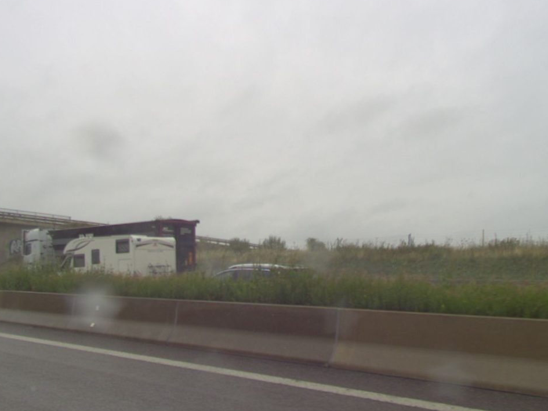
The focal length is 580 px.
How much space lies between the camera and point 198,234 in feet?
93.8

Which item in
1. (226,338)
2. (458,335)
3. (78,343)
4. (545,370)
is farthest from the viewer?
(78,343)

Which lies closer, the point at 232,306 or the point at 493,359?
the point at 493,359

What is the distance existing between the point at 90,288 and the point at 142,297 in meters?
2.24

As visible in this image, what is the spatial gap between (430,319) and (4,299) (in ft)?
38.0

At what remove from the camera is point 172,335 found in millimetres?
10232

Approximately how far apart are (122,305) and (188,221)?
55.5 feet

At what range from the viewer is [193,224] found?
27.7m

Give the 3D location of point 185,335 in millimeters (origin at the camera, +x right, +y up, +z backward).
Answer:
(-1575, -2250, -10085)

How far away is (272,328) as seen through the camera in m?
8.92

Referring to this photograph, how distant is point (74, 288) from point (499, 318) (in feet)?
31.6

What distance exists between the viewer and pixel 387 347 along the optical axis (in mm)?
7594

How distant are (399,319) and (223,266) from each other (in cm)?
374

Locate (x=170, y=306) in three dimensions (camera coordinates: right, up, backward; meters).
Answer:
(-1.99, -1.90, -11.01)

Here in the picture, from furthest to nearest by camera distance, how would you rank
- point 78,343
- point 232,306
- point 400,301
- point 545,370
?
point 78,343, point 232,306, point 400,301, point 545,370

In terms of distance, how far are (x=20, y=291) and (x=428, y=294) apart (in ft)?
39.7

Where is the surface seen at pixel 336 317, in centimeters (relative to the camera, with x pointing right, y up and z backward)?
(90, -157, -817)

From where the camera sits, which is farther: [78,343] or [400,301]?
[78,343]

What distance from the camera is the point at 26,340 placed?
40.2 ft

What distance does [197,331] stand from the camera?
996cm

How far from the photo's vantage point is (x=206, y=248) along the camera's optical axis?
923 inches

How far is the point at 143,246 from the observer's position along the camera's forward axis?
916 inches

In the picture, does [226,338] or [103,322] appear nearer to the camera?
[226,338]
